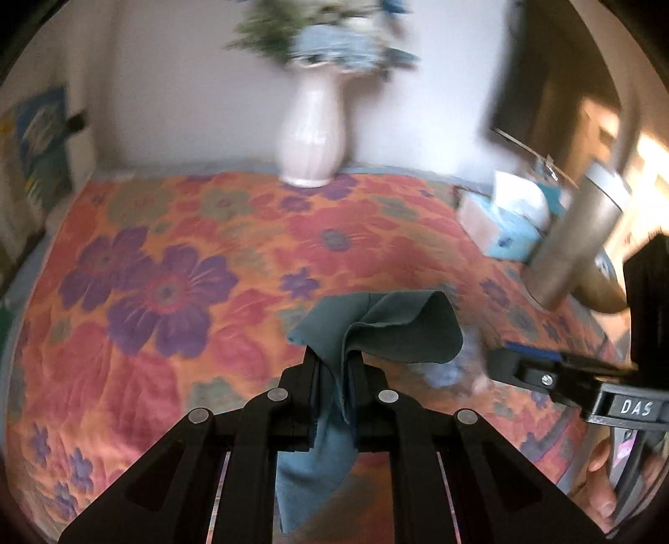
Depth to the surface at <290, 131>, please. Measure in mm.
Answer:
278
Compute the depth of the surface at <508, 247> in camera coordinates. Measure in mm.
Answer:
281
Along the viewing direction, how far away is the surface at <321, 209>? Measure in mm.
Answer:
294
Estimate how far from the lens the surface at <190, 259> is. Measure in mm.
Answer:
200
The surface at <324, 268> is it farther from camera than the surface at <374, 429>?
Answer:
Yes
